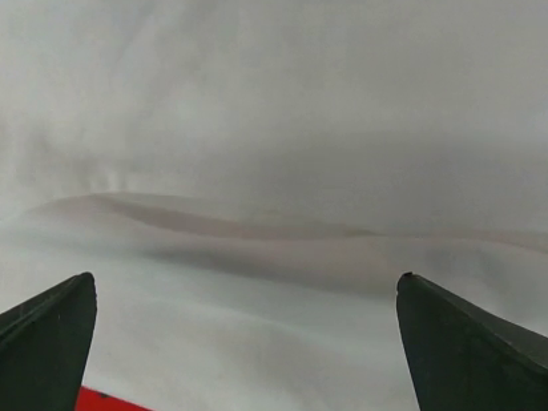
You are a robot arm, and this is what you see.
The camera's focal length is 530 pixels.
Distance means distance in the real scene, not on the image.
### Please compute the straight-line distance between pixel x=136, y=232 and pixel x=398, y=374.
In the real scene, pixel x=136, y=232 and pixel x=398, y=374 are separated by 11.0 centimeters, point to point.

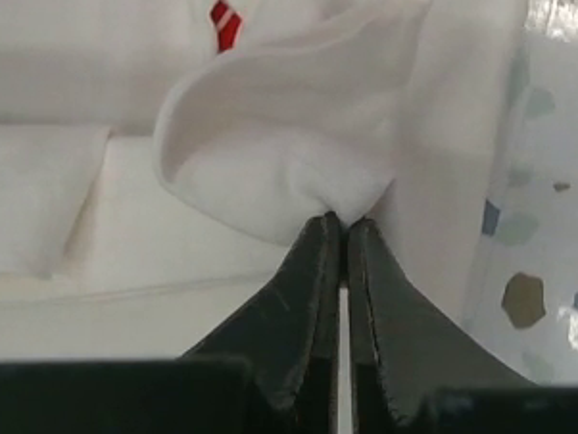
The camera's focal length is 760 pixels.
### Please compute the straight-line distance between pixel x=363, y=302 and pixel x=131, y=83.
In the real scene, pixel x=363, y=302 and pixel x=131, y=83 are separated by 18.6 centimeters, point to point.

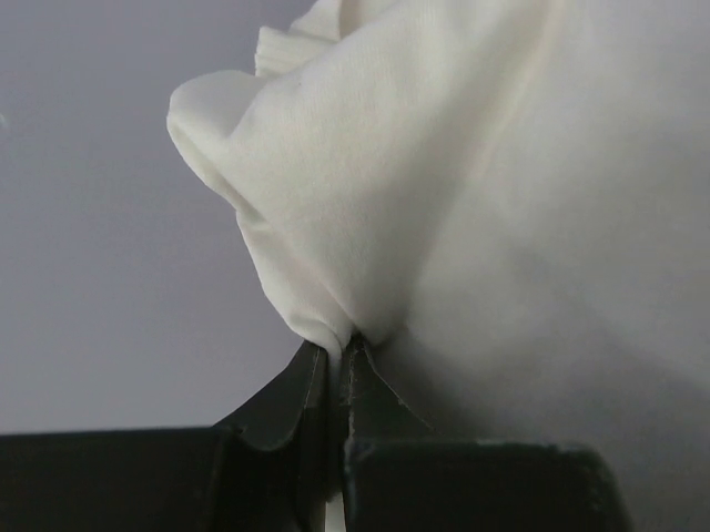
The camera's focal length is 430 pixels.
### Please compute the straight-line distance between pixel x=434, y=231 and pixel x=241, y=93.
In the real scene, pixel x=434, y=231 and pixel x=241, y=93 are separated by 7.7 centimeters, point to point.

